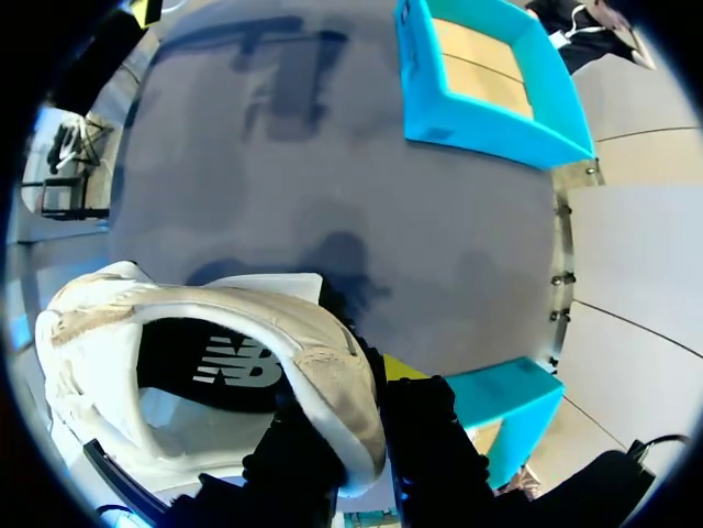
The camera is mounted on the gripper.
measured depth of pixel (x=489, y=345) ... 38.6cm
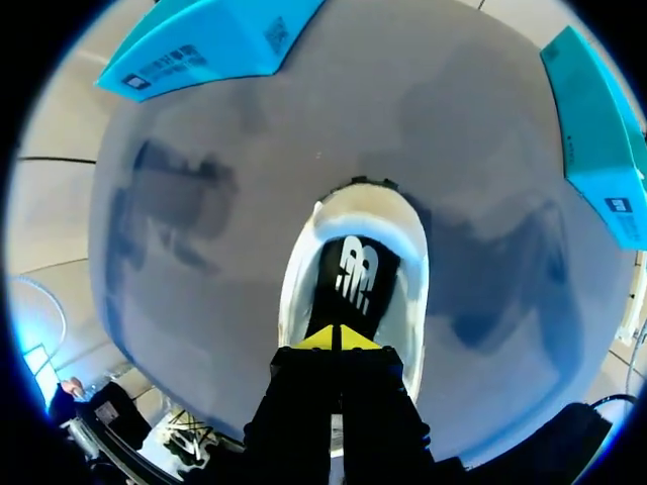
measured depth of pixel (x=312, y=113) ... 18.6cm
